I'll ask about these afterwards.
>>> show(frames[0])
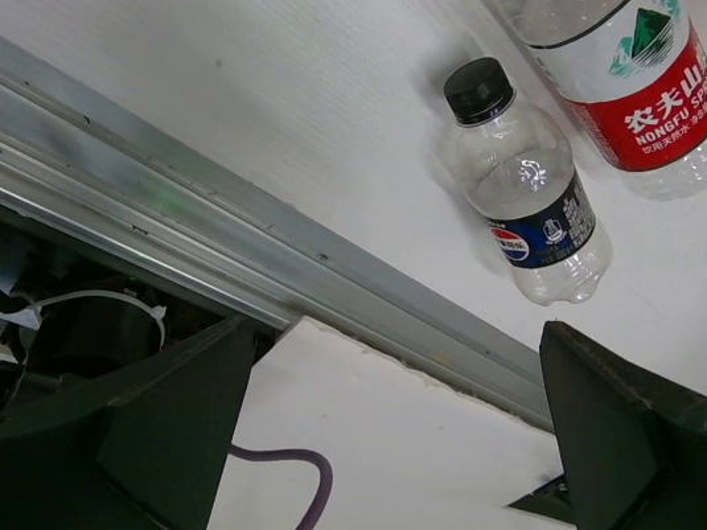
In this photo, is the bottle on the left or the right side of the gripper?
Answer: right
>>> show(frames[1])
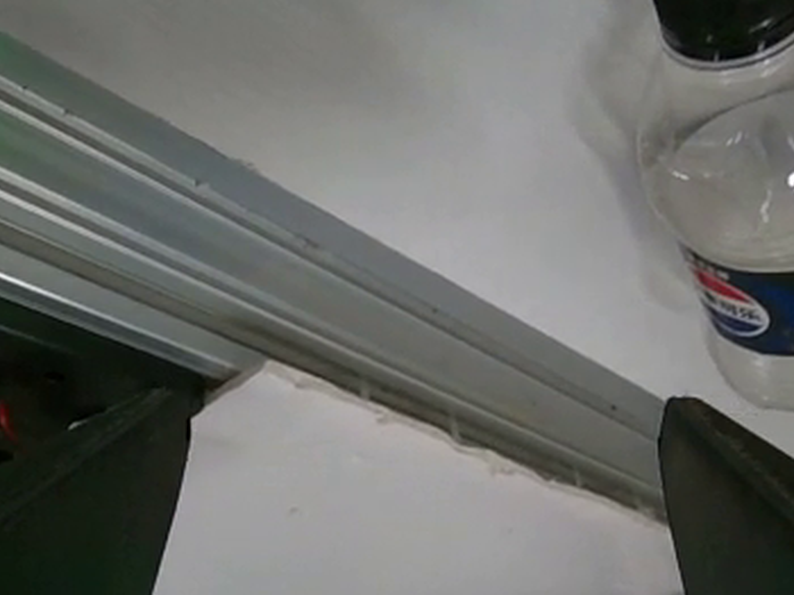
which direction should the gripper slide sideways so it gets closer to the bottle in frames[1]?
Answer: right
